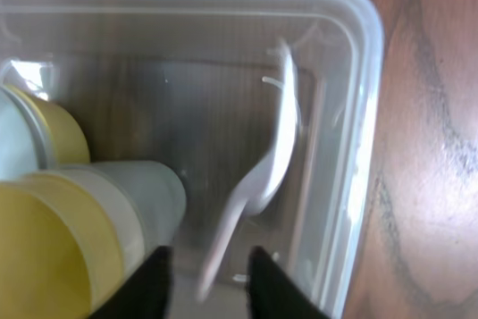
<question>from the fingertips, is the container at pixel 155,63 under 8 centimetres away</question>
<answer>No.</answer>
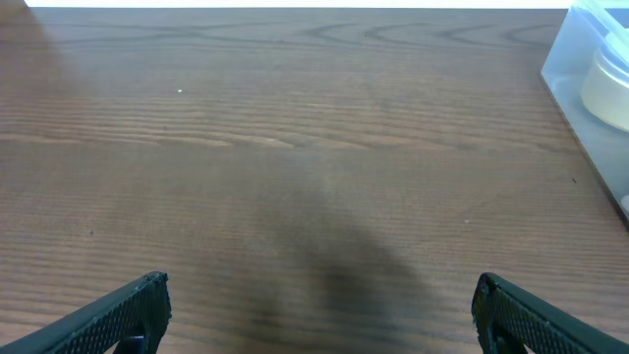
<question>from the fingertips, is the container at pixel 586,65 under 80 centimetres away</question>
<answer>Yes.</answer>
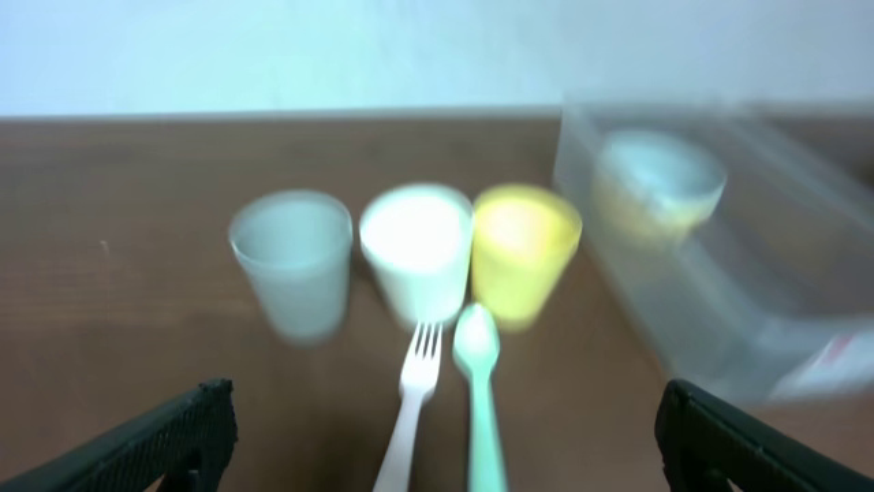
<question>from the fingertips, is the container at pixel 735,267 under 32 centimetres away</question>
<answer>No.</answer>
